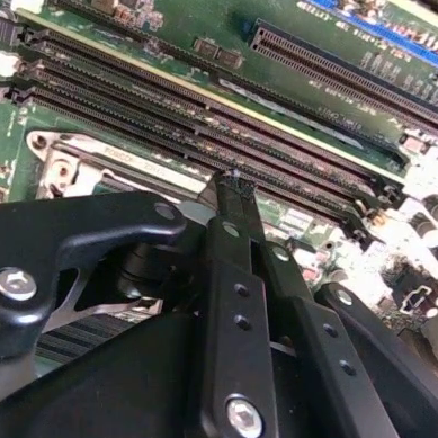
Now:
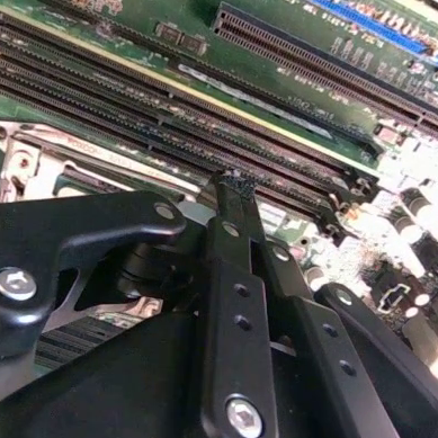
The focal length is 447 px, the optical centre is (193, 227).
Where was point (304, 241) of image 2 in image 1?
[329, 245]
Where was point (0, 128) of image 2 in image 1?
[40, 138]
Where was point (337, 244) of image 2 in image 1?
[363, 249]
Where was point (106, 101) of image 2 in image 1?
[144, 113]
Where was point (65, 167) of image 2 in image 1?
[103, 175]
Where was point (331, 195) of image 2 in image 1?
[357, 201]
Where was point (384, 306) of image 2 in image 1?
[406, 307]
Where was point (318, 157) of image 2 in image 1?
[345, 165]
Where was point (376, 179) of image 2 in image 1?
[401, 186]
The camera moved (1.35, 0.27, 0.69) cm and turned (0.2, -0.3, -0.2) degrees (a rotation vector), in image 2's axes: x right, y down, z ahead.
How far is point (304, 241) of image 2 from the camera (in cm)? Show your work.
Match in image 1: (329, 245)
Lens distortion: small
Without the rotation = (329, 245) rotated by (-0.2, 0.3, 0.2) degrees = (332, 247)
Parallax in x = 332 − 304 = 28 px
Pixels from centre = 332 − 193 = 139 px
Depth = (focal length × move right − pixels from centre × move ahead) ÷ parallax = (447 × 1.35 − 139 × 0.69) ÷ 28 = (603.45 − 95.91) ÷ 28 = 507.54 ÷ 28 = 18.1 cm
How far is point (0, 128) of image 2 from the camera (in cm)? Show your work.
Match in image 1: (40, 138)
Lens distortion: small
Without the rotation = (40, 138) rotated by (-0.2, 0.3, 0.2) degrees = (43, 139)
Parallax in x = 43 − 0 = 43 px
Pixels from centre = 43 − 193 = -150 px
Depth = (focal length × move right − pixels from centre × move ahead) ÷ parallax = (447 × 1.35 − (-150) × 0.69) ÷ 43 = (603.45 − (-103.5)) ÷ 43 = 706.95 ÷ 43 = 16.4 cm
